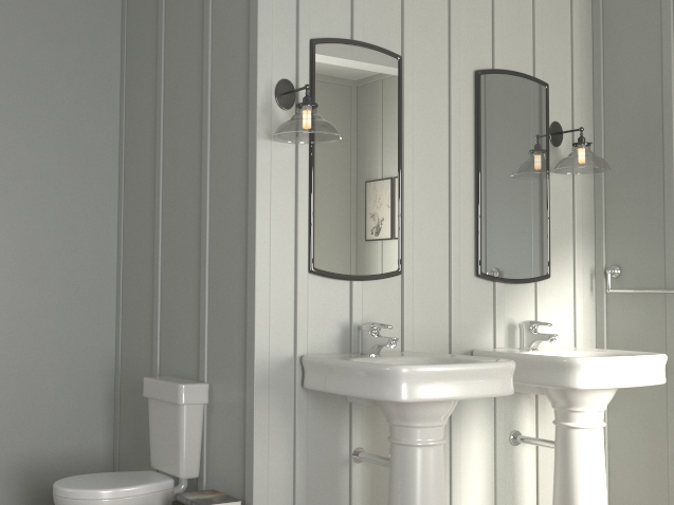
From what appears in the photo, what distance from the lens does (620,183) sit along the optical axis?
413 cm

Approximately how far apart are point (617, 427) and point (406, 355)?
1246mm

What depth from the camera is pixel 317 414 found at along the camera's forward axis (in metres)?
3.30

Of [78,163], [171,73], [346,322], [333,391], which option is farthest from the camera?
[78,163]

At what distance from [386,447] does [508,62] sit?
166 centimetres

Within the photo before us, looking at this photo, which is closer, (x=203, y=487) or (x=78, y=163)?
(x=203, y=487)

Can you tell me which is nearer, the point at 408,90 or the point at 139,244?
the point at 408,90

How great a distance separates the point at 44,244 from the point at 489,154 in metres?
1.89

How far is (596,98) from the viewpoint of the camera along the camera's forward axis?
423 cm

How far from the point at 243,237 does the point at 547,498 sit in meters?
1.77

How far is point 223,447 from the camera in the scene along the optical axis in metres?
3.31

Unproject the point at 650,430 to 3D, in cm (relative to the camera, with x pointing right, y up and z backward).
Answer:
(129, -74, -399)

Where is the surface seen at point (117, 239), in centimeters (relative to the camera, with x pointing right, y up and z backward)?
(-98, 6, -411)

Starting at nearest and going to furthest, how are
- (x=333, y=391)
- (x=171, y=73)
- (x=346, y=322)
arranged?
1. (x=333, y=391)
2. (x=346, y=322)
3. (x=171, y=73)

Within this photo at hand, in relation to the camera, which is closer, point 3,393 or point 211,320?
point 211,320

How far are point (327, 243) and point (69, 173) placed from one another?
4.40 feet

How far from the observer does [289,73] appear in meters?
3.27

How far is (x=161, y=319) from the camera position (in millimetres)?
3742

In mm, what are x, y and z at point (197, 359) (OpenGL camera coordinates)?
(-525, -403, -3487)

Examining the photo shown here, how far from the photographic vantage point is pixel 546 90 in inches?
159

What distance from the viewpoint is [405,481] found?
10.0 ft

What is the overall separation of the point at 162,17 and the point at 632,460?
2.70m

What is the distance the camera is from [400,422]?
3063 mm
